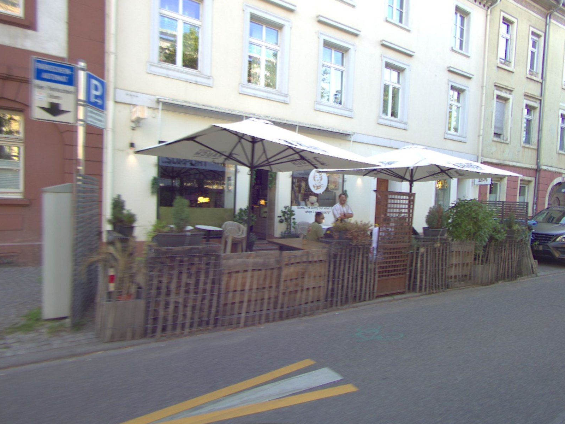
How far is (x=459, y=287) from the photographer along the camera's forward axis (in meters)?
7.11

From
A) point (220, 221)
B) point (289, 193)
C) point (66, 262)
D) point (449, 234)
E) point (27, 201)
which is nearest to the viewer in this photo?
point (66, 262)

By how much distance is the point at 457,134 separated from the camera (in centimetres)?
1503

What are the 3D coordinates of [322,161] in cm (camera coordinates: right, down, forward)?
(81, -99, 712)

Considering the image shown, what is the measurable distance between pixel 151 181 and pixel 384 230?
532cm

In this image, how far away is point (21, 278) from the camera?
5.96 metres

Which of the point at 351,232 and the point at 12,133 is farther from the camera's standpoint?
the point at 12,133

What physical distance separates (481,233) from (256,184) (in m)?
7.79

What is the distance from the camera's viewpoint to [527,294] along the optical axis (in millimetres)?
6687

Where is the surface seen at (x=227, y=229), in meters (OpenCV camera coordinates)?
(-1.44, 0.42, 8.91)

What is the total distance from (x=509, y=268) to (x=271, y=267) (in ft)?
22.0

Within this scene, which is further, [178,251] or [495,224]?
[495,224]

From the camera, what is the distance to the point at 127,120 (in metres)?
7.75

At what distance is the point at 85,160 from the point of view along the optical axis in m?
7.32

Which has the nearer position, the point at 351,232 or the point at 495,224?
the point at 351,232

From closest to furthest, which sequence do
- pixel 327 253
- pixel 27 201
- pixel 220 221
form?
pixel 327 253 < pixel 27 201 < pixel 220 221

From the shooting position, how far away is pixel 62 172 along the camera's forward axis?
23.1 feet

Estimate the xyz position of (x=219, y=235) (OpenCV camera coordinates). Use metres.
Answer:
(-1.63, 0.60, 8.97)

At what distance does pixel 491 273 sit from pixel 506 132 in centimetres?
1184

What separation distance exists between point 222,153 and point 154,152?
1392 mm

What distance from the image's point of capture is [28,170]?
6769mm

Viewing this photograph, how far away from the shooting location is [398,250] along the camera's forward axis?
6502mm

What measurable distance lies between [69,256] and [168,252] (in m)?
1.14
